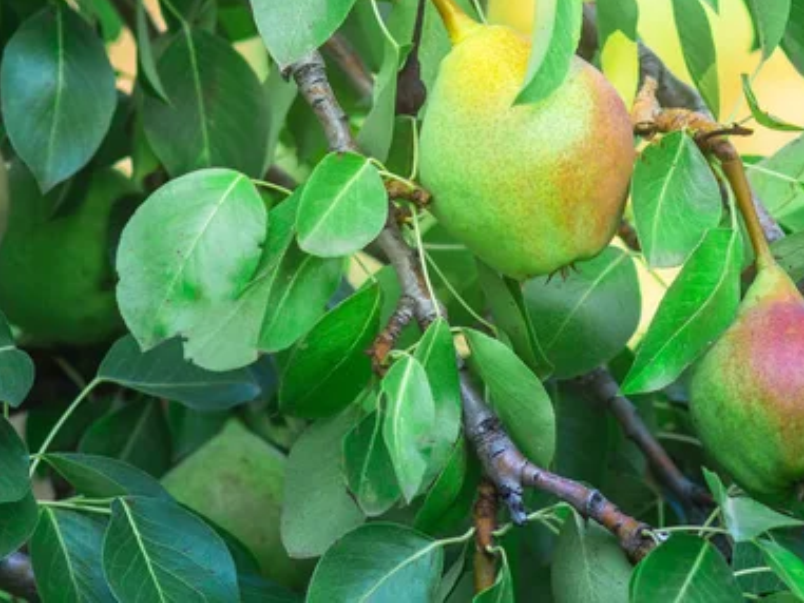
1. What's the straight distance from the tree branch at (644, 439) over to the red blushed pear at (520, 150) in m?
0.212
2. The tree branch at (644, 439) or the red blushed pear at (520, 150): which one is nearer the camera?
red blushed pear
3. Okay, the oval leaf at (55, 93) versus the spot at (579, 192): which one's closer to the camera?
spot at (579, 192)
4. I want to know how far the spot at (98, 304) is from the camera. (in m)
0.979
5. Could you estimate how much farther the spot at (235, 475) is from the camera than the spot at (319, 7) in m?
0.207
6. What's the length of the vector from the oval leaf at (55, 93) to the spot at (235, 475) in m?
0.151
